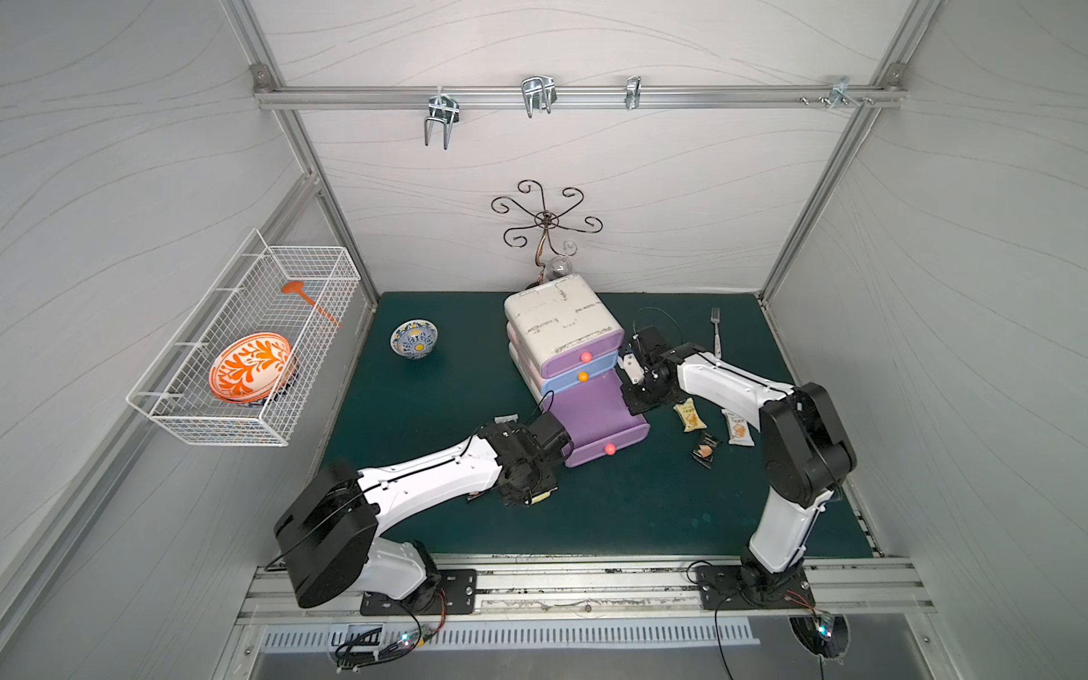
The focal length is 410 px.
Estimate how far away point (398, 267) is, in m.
1.166
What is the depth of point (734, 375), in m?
0.605
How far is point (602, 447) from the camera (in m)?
0.869
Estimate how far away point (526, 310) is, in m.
0.894
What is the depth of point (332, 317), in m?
0.721
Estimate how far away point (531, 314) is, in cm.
88.6
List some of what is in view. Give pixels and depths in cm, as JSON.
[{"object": "black cookie packet", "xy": [704, 453], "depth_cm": 91.0}, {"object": "orange spatula", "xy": [294, 286], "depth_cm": 79.4}, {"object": "white vent strip", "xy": [447, 634], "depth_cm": 70.9}, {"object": "brown wire mug tree", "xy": [549, 224], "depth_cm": 94.3}, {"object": "white wire basket", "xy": [261, 335], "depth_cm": 64.3}, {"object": "orange patterned plate", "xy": [255, 366], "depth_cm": 65.2}]
